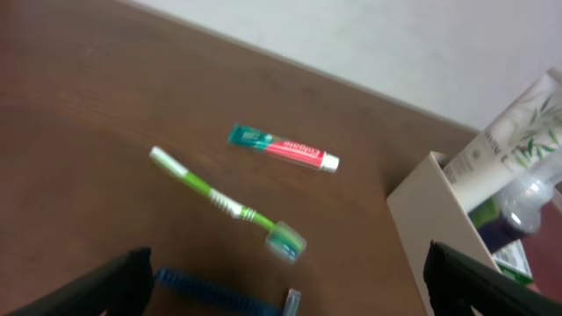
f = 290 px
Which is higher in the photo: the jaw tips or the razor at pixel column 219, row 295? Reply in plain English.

The jaw tips are higher in the photo.

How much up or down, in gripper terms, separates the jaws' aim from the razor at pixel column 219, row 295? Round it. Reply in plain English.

The razor at pixel column 219, row 295 is 13 cm down.

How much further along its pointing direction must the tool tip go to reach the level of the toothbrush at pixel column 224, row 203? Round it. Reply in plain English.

Something like 17 cm.

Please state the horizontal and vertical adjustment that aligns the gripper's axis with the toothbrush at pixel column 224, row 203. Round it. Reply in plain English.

You'd move 6 cm left and 10 cm down.

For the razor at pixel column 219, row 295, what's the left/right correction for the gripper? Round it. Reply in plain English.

5 cm left, more or less.

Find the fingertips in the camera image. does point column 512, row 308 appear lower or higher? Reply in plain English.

In the camera image, point column 512, row 308 appears lower than the fingertips.

